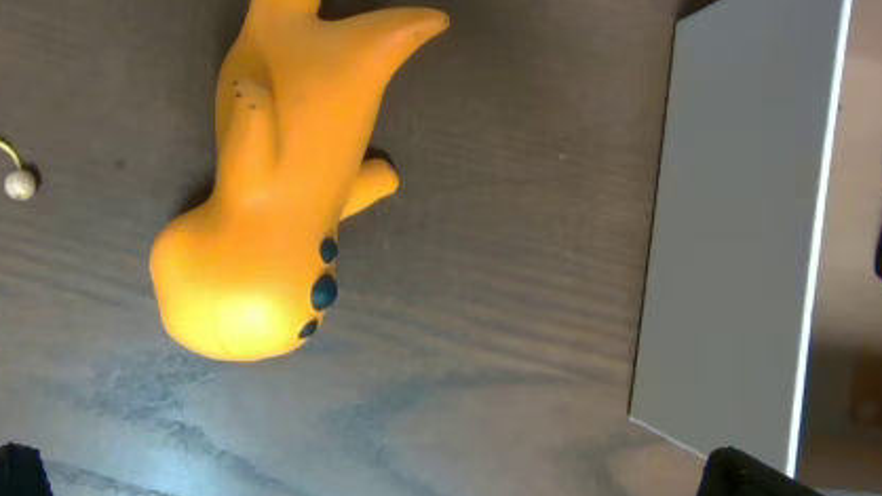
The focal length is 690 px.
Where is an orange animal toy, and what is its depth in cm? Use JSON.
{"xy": [245, 252], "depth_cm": 23.3}
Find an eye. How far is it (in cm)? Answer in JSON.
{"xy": [326, 285], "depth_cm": 24.2}
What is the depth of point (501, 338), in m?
0.31
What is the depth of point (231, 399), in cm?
29.6
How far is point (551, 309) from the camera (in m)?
0.31
